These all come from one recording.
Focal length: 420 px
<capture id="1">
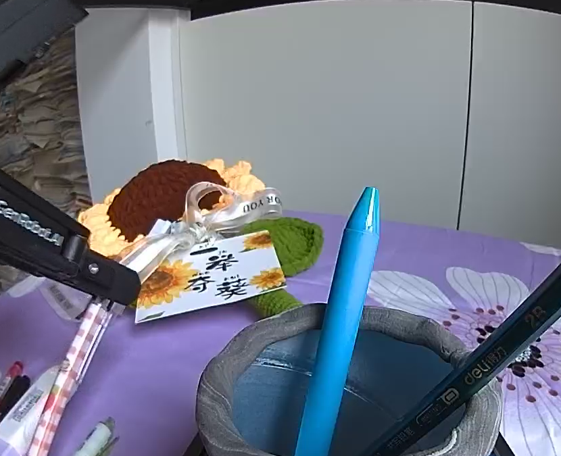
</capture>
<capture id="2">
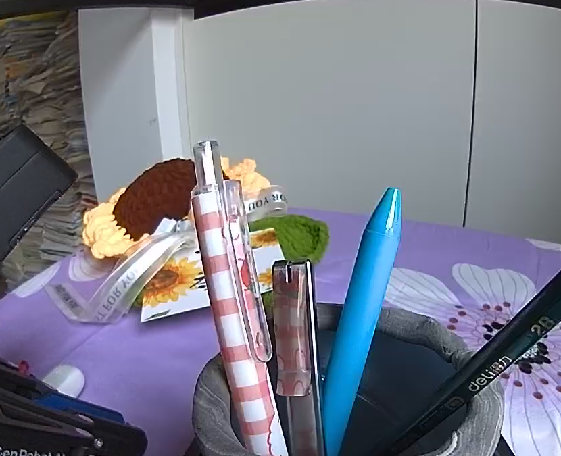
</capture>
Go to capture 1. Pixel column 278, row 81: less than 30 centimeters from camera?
No.
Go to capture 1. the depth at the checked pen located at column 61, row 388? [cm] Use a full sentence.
Measured from the camera, the checked pen located at column 61, row 388 is 17.2 centimeters away.
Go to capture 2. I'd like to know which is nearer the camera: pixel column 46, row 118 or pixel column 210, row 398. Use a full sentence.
Comparing how far pixel column 46, row 118 and pixel column 210, row 398 are from the camera, the nearer is pixel column 210, row 398.
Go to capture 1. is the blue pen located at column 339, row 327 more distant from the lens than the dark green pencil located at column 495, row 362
Yes.
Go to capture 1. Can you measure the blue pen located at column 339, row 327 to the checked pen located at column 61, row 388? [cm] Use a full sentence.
Between the blue pen located at column 339, row 327 and the checked pen located at column 61, row 388, the distance is 14.8 centimeters.
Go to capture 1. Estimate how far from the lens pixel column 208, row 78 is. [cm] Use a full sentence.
The camera is separated from pixel column 208, row 78 by 74.5 centimeters.
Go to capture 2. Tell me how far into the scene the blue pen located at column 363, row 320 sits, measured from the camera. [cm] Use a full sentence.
The z-distance from the camera to the blue pen located at column 363, row 320 is 10.3 centimeters.
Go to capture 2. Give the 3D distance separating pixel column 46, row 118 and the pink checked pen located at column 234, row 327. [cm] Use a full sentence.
Pixel column 46, row 118 and the pink checked pen located at column 234, row 327 sit about 122.0 centimeters from each other.
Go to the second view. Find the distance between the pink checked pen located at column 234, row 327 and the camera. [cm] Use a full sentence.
The estimated depth of the pink checked pen located at column 234, row 327 from the camera is 8.9 centimeters.
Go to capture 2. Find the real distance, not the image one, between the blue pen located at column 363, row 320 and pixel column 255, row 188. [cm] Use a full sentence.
The distance of the blue pen located at column 363, row 320 from pixel column 255, row 188 is about 34.2 centimeters.
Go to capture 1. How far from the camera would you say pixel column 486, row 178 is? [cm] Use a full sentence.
Looking through the camera, pixel column 486, row 178 is about 59.1 centimeters away.
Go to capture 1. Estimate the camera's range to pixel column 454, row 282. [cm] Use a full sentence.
The distance between the lens and pixel column 454, row 282 is 33.0 centimeters.
